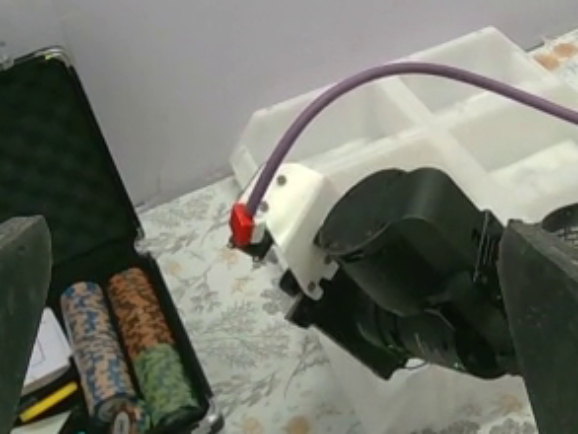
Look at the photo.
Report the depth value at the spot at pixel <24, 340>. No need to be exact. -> 139 mm.
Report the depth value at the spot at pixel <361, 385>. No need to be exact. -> 598 mm.
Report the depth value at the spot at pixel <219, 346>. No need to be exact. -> 698 mm.
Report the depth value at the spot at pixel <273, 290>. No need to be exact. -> 730 mm.
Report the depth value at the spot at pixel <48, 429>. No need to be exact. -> 635 mm.
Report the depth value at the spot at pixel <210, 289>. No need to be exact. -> 746 mm.
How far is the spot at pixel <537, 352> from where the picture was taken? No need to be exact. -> 132 mm.
